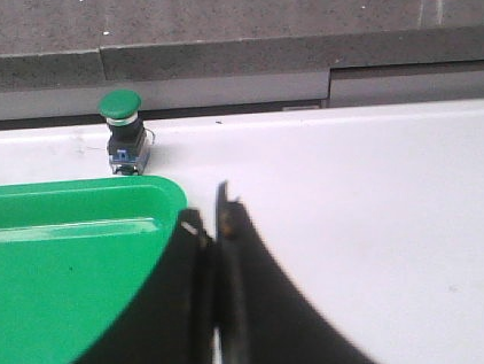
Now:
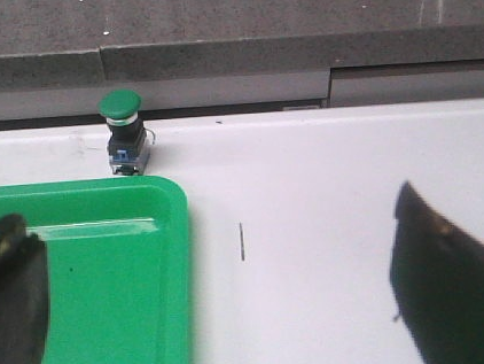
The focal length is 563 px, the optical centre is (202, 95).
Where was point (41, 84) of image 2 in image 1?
[41, 84]
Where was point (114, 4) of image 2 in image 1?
[114, 4]
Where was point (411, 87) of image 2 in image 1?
[410, 88]
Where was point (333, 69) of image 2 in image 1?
[332, 69]
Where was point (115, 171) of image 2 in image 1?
[115, 171]
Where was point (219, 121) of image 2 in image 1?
[219, 121]
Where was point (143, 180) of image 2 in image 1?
[143, 180]
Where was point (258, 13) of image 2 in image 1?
[258, 13]
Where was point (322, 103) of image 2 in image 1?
[322, 104]
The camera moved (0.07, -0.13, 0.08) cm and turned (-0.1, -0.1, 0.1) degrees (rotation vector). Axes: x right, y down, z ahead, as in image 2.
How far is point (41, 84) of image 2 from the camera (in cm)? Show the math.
In image 1: (41, 84)
Lens distortion: small
With the camera's turn undone = (41, 84) rotated by (0.1, 0.1, -0.1) degrees = (42, 83)
Parallax in x = 42 - 41 = 1 px, too small to triangulate
Estimated depth ~ 55.7 cm
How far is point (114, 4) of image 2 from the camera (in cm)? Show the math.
In image 1: (114, 4)
Lens distortion: small
With the camera's turn undone = (114, 4) rotated by (0.1, 0.1, -0.1) degrees = (115, 3)
Parallax in x = 115 - 114 = 1 px, too small to triangulate
Estimated depth ~ 60.4 cm
